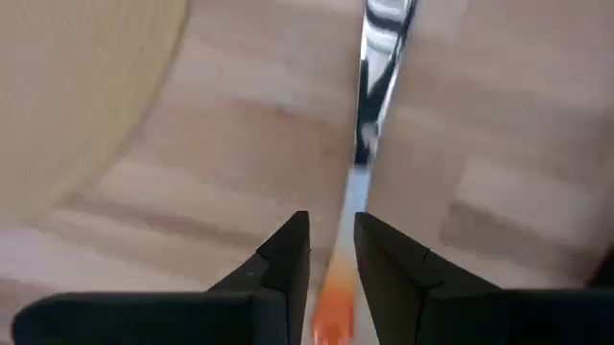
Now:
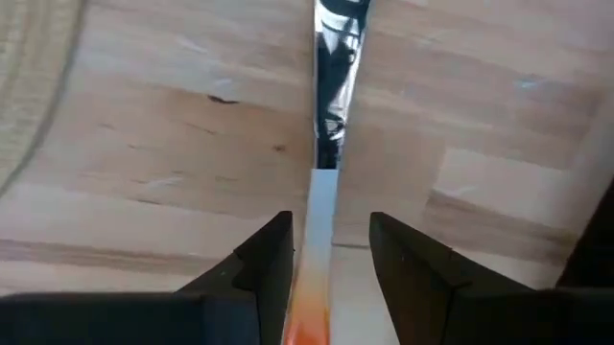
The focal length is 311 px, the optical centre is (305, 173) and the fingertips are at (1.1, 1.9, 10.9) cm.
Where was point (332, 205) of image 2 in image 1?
[364, 205]
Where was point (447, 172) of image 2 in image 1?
[469, 184]
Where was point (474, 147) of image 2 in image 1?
[493, 161]
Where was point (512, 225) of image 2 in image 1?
[536, 239]
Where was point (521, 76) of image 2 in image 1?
[539, 101]
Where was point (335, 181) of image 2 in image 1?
[366, 184]
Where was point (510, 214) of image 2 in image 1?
[532, 227]
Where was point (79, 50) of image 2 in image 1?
[174, 66]
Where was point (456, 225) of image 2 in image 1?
[476, 233]
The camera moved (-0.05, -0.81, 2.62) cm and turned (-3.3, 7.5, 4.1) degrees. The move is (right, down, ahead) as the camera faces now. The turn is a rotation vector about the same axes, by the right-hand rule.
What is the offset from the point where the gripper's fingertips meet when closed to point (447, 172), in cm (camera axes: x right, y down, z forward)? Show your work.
In image 1: (469, 184)
Lens distortion: small
With the camera's turn undone = (469, 184) rotated by (3.3, -7.5, -4.1) degrees = (420, 156)
Shift in x = 420 - 447 = -27 px
Pixels from centre = 420 - 305 = 115 px
Depth = (focal length × move right - pixels from centre × move ahead) / shift = (311 × (-0.05) - 115 × 2.62) / (-27) = (-15.55 - 301.3) / (-27) = -316.85 / (-27) = 11.7 cm
Right of the camera = (x - centre x) × depth / focal length = (447 - 305) × 11.7 / 311 = 5.3 cm
Down from the camera = (y - centre y) × depth / focal length = (172 - 173) × 11.7 / 311 = 0.0 cm
Offset = (right, down, depth) - fingertips = (5.3, 0.0, 11.7) - (1.1, 1.9, 10.9) = (4.2, -1.9, 0.8) cm
Between the fingers? maybe
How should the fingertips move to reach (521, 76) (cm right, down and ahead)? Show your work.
In image 1: (539, 101)
Lens distortion: small
With the camera's turn undone = (539, 101) rotated by (3.3, -7.5, -4.1) degrees = (478, 74)
Shift in x = 478 - 521 = -43 px
Pixels from centre = 478 - 305 = 173 px
Depth = (focal length × move right - pixels from centre × move ahead) / shift = (311 × (-0.05) - 173 × 2.62) / (-43) = (-15.55 - 453.26) / (-43) = -468.81 / (-43) = 10.9 cm
Right of the camera ≈ 7.7 cm
Down from the camera ≈ -3.5 cm
Offset = (right, down, depth) - fingertips = (7.7, -3.5, 10.9) - (1.1, 1.9, 10.9) = (6.6, -5.4, 0.0) cm
Between the fingers? no
